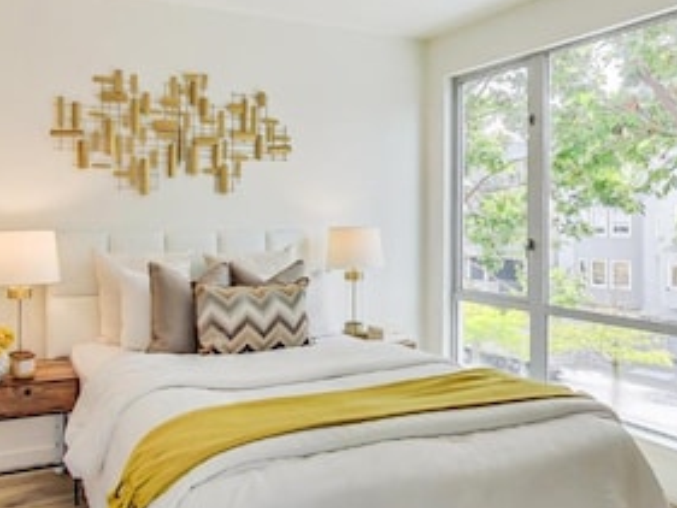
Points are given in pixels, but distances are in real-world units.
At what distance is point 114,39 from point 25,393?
2.03 metres

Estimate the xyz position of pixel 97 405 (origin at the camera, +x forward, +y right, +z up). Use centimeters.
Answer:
(234, -98, -61)

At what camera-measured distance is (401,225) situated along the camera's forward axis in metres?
4.67

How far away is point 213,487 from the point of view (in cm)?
152

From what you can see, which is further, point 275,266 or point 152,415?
point 275,266

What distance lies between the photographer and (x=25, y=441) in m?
3.09

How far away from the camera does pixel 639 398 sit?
143 inches

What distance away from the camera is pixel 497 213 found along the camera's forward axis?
14.4 ft

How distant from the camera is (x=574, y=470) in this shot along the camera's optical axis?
2.00 metres

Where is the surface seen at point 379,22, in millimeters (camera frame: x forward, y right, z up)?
(4292, 224, 1541)

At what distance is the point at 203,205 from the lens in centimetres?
372

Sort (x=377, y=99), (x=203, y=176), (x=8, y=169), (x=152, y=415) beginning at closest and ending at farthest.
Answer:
(x=152, y=415) → (x=8, y=169) → (x=203, y=176) → (x=377, y=99)

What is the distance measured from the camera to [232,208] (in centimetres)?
384

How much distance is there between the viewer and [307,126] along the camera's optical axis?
421 centimetres

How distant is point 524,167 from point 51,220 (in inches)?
115

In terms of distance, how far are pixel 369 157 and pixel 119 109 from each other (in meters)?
1.82

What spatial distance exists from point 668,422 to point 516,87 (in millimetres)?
2140

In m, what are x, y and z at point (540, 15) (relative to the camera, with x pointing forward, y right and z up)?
(3.97, 1.13, 1.40)

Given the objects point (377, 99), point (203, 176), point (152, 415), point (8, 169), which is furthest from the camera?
point (377, 99)

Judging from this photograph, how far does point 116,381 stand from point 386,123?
2.91 m

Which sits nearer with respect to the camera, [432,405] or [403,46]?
[432,405]

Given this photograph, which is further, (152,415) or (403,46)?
(403,46)

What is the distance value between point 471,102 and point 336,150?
1.03 m
